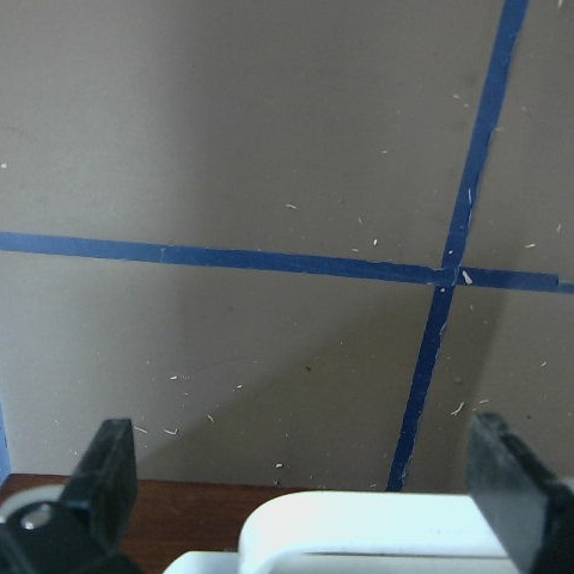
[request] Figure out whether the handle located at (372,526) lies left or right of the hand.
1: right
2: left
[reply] 1: right
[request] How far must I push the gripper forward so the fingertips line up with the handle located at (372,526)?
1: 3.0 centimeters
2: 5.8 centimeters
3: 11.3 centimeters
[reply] 1: 3.0 centimeters
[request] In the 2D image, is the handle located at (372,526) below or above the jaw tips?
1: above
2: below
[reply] 2: below
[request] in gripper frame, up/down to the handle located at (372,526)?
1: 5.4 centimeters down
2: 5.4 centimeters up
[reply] 1: 5.4 centimeters down
